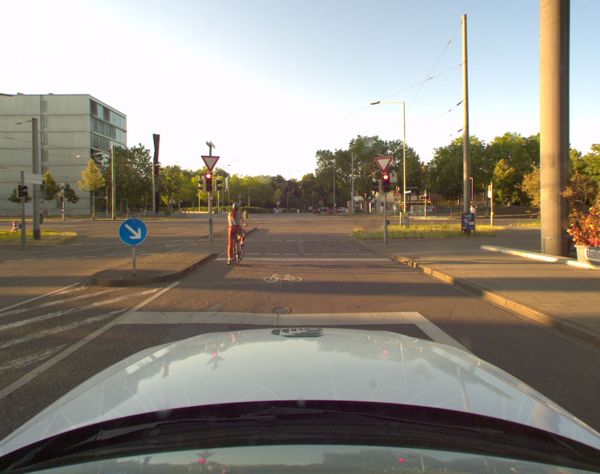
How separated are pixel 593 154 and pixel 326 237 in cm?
2205

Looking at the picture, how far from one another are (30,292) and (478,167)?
66.2 meters

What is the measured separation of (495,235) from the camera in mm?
17030

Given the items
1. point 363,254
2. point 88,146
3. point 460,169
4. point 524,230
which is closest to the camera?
point 363,254

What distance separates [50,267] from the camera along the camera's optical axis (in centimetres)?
933

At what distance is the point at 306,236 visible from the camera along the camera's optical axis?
17868mm

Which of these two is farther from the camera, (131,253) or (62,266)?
(131,253)

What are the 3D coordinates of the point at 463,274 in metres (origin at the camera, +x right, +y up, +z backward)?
(3.59, -0.78, -7.16)

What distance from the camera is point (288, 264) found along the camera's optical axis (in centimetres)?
914

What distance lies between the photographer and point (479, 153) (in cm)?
6294

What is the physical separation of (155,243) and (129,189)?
53058 millimetres

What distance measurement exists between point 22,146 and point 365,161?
74733mm

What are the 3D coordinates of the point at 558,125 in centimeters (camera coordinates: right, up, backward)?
(752, 321, -911)

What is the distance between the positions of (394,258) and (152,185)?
5948 centimetres

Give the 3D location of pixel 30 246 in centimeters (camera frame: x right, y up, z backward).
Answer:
(-1310, -42, -1508)

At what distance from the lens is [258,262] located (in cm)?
941

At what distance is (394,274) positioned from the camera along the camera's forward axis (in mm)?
7801

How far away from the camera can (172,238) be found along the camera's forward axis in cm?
1705

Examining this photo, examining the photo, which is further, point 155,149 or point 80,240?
point 155,149

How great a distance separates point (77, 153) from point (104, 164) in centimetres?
670

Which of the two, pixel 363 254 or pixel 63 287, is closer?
pixel 63 287

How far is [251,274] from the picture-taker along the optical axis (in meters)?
7.79

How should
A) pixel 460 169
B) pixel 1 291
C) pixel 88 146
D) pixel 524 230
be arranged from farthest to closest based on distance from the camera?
pixel 88 146, pixel 460 169, pixel 524 230, pixel 1 291
